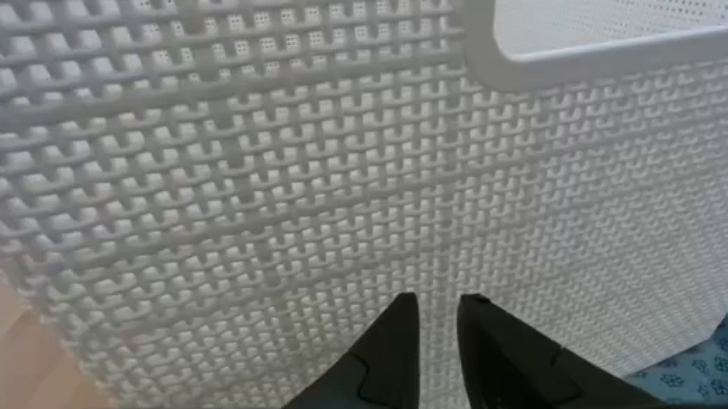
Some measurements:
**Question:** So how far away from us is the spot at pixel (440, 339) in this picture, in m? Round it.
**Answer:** 0.14 m or so.

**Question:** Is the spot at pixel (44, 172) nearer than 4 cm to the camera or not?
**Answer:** no

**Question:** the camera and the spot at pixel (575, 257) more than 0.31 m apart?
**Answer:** no

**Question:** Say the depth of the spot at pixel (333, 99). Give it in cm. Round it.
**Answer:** The depth is 9 cm.

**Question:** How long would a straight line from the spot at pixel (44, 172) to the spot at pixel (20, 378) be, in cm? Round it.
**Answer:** About 24 cm apart.

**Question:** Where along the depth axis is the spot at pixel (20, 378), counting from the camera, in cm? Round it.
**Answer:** About 26 cm.

